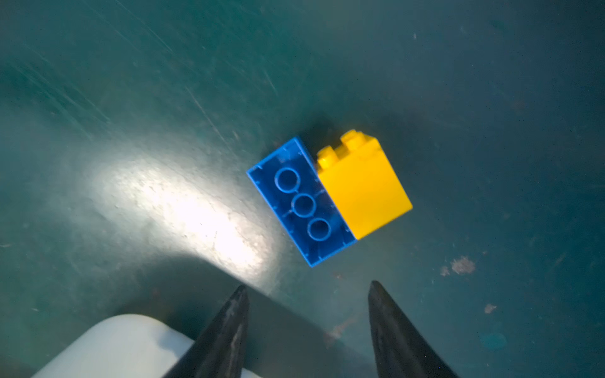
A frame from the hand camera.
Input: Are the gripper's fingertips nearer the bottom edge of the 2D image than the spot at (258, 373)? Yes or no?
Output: No.
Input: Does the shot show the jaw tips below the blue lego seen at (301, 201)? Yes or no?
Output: Yes.
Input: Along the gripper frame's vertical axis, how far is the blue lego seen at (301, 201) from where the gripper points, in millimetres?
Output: Move the gripper 24 mm up.
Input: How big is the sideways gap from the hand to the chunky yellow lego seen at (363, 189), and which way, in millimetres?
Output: Best guess: 30 mm right.
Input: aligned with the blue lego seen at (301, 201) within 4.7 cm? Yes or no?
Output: Yes.
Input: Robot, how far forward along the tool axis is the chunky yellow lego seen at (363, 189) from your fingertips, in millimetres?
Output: That'd be 27 mm.
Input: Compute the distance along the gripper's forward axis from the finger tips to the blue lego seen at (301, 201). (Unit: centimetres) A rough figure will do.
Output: 4 cm more.
